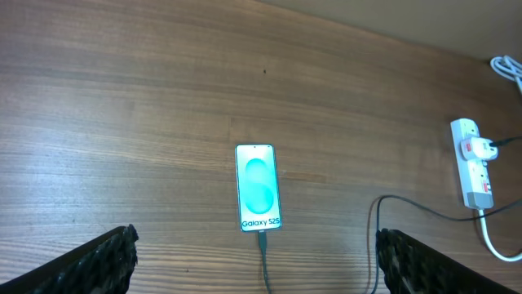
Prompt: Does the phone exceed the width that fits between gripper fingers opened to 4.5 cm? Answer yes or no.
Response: yes

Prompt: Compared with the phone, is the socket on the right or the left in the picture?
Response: right

